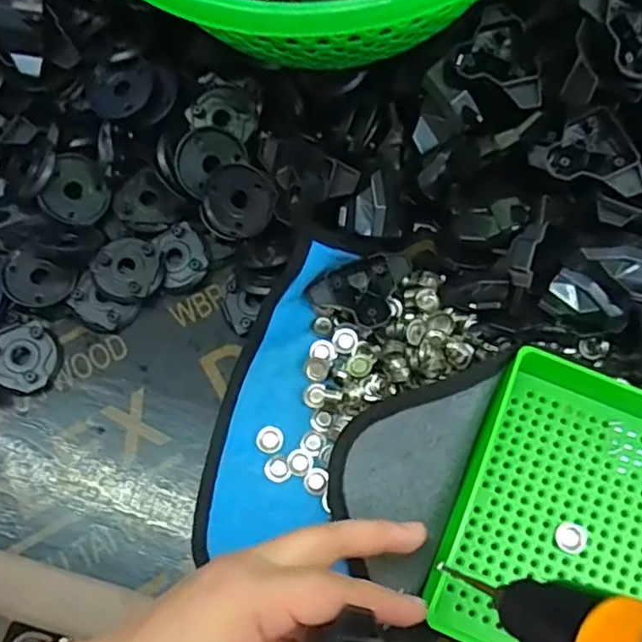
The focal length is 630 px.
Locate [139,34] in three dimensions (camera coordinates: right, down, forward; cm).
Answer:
(-11.0, -17.3, 38.8)

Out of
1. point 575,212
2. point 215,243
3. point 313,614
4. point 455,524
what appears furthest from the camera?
point 215,243

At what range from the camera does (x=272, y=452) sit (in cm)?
35.0

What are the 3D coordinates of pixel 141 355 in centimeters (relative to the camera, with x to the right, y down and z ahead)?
(-10.8, 2.1, 37.1)

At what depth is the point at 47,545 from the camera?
0.329 meters

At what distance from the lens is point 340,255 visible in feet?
1.209

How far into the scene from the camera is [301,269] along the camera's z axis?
14.19 inches

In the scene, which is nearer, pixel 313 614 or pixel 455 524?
pixel 313 614

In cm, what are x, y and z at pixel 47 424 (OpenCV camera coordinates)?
(-15.8, 6.0, 35.4)

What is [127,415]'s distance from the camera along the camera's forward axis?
35.6cm

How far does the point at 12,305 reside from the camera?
0.367 m

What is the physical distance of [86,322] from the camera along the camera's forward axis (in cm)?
36.9

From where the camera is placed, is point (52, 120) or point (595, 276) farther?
point (52, 120)

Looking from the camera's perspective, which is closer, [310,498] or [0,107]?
[310,498]

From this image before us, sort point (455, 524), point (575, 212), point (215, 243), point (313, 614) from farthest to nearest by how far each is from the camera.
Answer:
1. point (215, 243)
2. point (575, 212)
3. point (455, 524)
4. point (313, 614)

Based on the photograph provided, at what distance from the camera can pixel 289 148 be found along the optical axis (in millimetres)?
364

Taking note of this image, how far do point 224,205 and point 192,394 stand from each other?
4.47 inches

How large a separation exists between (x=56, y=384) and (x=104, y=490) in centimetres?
7.0

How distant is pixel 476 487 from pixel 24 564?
24.3 centimetres

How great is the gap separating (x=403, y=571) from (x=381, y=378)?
103 mm

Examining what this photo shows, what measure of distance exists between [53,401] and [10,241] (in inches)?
3.98

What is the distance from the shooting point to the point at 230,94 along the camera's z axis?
386 millimetres

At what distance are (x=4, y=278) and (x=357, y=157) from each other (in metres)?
0.218
